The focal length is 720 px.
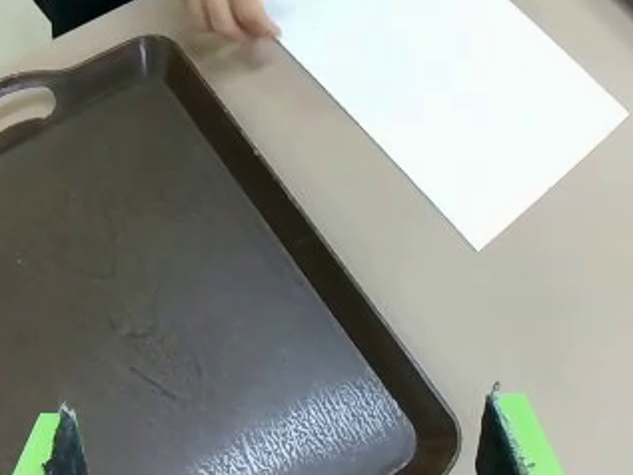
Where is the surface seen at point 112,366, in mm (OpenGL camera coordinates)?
(-132, -86, -455)

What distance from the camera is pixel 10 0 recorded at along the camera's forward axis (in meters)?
1.683

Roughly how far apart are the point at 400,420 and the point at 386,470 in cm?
3.5

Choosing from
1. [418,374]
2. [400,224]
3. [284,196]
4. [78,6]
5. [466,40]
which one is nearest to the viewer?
[418,374]

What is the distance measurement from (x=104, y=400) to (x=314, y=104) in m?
0.275

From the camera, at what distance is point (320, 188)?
0.530m

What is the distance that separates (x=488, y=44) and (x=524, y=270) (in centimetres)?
21.0

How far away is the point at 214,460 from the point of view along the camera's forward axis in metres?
0.441

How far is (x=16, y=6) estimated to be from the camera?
168.0 cm

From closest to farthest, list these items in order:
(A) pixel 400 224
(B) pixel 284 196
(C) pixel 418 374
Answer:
(C) pixel 418 374 → (B) pixel 284 196 → (A) pixel 400 224

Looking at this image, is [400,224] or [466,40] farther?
[466,40]

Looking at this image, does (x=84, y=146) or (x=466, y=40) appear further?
(x=466, y=40)

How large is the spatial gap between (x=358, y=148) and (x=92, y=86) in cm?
21.1

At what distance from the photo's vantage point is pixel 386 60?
586 mm

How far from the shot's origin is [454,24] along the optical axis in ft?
2.010

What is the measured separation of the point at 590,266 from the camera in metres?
0.536

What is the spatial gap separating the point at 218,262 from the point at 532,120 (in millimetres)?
288

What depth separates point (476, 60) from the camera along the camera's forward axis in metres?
0.599

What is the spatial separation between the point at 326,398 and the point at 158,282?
137mm

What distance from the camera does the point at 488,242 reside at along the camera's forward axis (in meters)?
0.532

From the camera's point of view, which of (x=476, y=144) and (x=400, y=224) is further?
(x=476, y=144)

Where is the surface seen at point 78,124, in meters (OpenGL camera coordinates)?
(-0.180, 0.085, -0.521)

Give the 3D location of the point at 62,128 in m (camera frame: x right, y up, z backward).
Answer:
(-0.192, 0.082, -0.518)
